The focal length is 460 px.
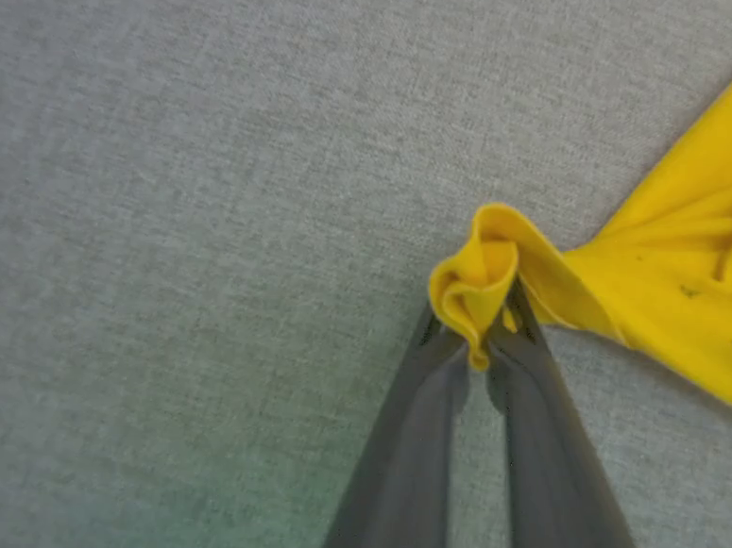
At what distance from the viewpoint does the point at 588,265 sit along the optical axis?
0.10m

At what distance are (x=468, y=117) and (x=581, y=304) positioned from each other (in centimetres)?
5.2

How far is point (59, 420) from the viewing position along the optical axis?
104 mm

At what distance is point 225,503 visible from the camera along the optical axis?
101mm

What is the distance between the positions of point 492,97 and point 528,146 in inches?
0.61

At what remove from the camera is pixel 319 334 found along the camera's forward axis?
0.10 meters

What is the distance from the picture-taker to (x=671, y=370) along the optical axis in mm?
99

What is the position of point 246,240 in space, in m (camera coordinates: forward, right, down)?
(0.106, -0.025, -0.007)

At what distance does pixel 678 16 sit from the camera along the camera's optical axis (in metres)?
0.11

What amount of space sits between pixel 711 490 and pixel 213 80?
0.15 metres

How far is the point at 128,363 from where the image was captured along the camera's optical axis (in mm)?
105

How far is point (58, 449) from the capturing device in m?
0.10

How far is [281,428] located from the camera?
10.2 cm

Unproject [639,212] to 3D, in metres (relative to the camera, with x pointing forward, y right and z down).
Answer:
(0.101, 0.066, -0.015)

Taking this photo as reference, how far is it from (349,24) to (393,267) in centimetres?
6.2

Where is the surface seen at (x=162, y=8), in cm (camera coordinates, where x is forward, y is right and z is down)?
(11.5, -4.8, -6.3)

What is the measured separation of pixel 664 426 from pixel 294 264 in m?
0.09

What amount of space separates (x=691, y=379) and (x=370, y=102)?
3.87 inches
